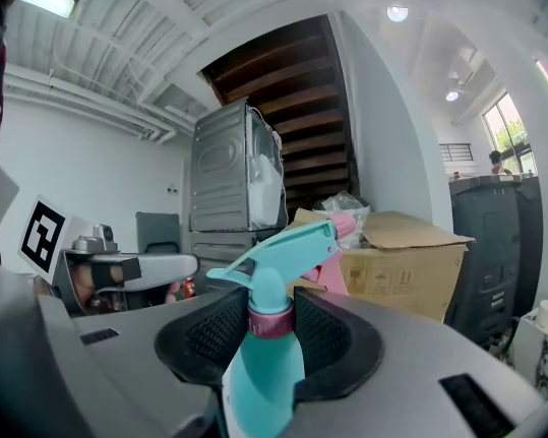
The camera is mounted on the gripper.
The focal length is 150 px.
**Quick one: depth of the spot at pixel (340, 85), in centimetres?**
110.7 cm

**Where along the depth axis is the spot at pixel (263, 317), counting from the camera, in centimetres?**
9.8 cm

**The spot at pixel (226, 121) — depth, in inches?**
33.7 in

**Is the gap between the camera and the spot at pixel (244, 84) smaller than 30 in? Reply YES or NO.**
NO

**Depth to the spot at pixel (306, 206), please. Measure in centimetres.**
243.8 cm

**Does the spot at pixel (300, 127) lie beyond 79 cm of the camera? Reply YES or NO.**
YES

